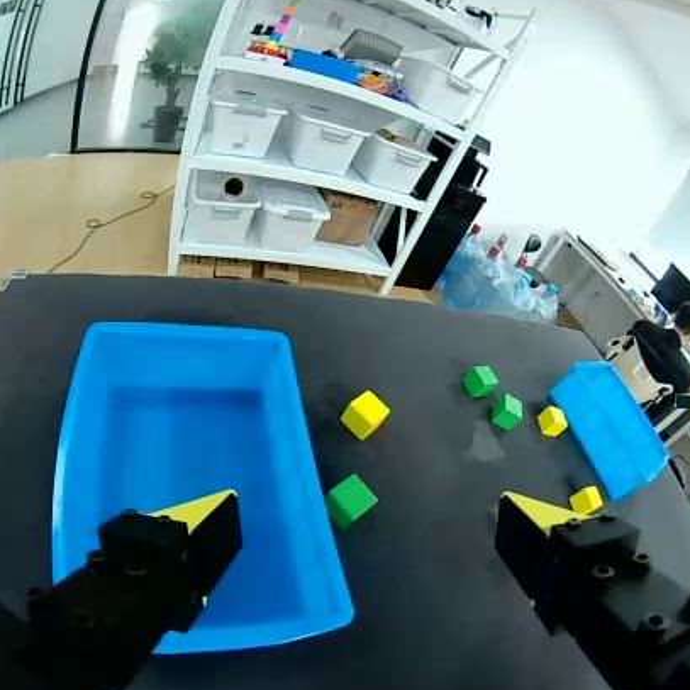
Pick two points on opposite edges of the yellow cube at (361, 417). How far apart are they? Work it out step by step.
Physical size ≈ 4.2 cm
Edges: (350, 429), (381, 398)
Apparent size = sqrt((381 - 350)^2 + (429 - 398)^2) = 44 px
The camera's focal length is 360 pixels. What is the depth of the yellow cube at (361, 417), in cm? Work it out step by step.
Depth = focal length * physical size / apparent size = 360 * 4.2 / 44 = 34.4 cm
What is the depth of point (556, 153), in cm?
196.5
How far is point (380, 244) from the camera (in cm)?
200.5
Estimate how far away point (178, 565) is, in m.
0.062
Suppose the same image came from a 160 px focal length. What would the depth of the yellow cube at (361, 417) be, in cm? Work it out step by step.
Depth = focal length * physical size / apparent size = 160 * 4.2 / 44 = 15.3 cm
